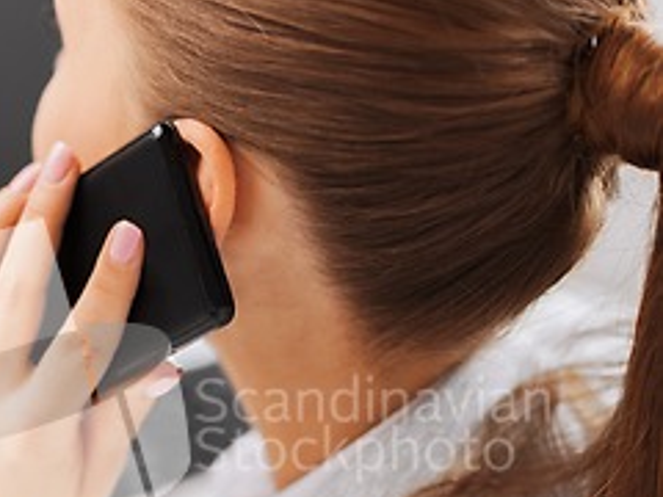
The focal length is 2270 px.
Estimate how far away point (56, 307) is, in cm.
80.5
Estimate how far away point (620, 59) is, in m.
0.698
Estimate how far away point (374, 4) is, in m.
0.694
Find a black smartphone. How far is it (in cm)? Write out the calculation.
Position in the image: (167, 249)
Opposite edges: (136, 139), (161, 360)
Size in the image = sqrt((161 - 136)^2 + (360 - 139)^2) = 222 px
Real size: about 7.5 cm
Depth = focal length * real size / size in the image = 2270 * 7.5 / 222 = 76.7 cm
